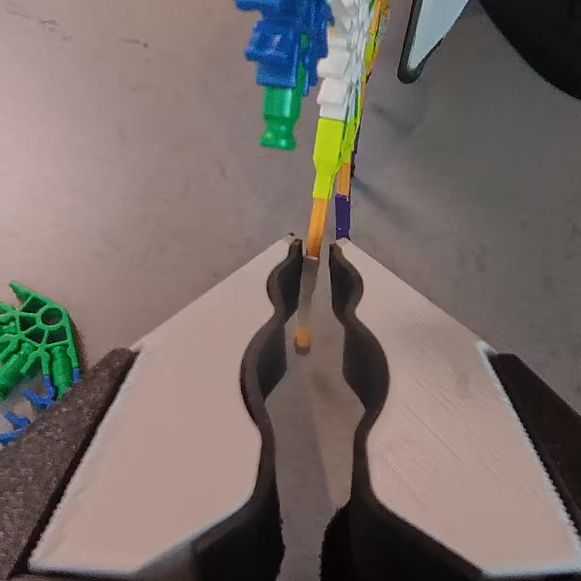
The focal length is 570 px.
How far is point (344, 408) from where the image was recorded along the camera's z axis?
0.588 ft

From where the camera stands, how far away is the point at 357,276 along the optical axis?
0.119 m

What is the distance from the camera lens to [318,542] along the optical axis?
15.8 centimetres

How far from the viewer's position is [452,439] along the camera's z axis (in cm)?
7.9

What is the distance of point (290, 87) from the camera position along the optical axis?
9.6cm

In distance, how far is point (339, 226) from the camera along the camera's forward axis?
20.0cm

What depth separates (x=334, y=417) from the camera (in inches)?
6.98

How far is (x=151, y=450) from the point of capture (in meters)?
0.079
